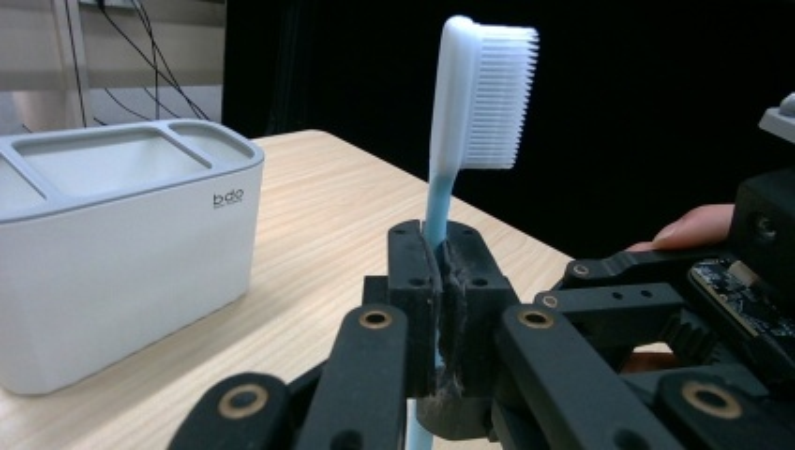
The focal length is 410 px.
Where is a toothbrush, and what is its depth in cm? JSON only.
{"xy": [486, 51], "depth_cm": 7.8}
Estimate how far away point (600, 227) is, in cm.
96.9
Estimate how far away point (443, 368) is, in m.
0.089
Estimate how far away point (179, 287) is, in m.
0.242
